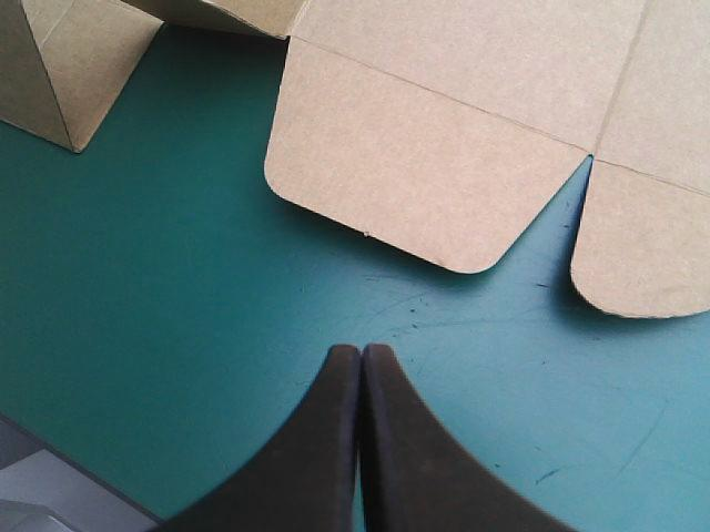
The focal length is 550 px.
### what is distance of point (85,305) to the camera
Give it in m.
0.307

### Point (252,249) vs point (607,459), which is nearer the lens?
point (607,459)

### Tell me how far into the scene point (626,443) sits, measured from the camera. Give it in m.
0.250

